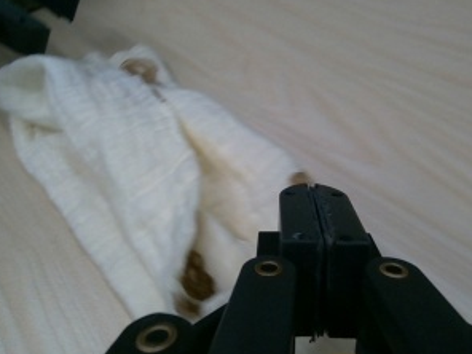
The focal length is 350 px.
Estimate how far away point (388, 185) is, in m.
0.170
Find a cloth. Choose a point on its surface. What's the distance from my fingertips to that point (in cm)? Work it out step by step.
Where the fingertips would meet: pixel (302, 206), depth: about 11.2 cm
Cloth: pixel (161, 179), depth: about 15.9 cm
Forward = object depth - fingertip depth = 15.9 - 11.2 = 4.7 cm
Right of the fingertips: about -6.1 cm
Down from the fingertips: about -1.0 cm
Straight-line distance = sqrt(forward^2 + right^2 + down^2) = sqrt(4.7^2 + (-6.1)^2 + (-1.0)^2) = 7.8 cm
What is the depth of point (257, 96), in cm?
21.6
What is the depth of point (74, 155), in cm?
19.7
